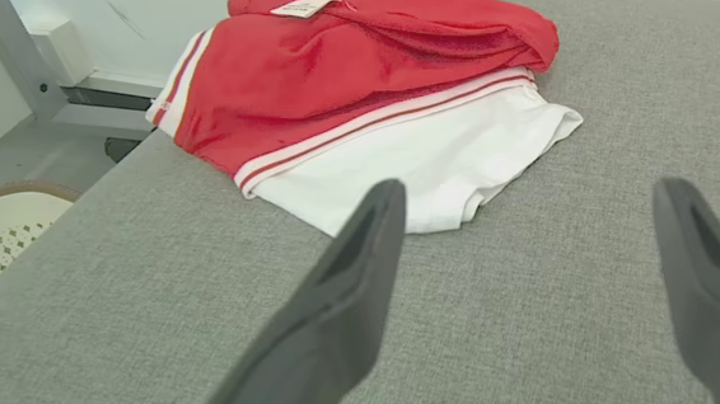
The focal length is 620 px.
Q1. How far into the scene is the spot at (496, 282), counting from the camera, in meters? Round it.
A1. approx. 0.25 metres

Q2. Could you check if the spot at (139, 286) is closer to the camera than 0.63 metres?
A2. yes

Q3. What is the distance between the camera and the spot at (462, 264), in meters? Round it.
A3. approx. 0.26 metres

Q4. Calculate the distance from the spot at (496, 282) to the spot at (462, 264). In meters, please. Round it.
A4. approx. 0.02 metres

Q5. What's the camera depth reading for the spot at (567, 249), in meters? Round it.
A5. approx. 0.25 metres

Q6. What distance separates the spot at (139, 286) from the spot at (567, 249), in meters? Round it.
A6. approx. 0.19 metres

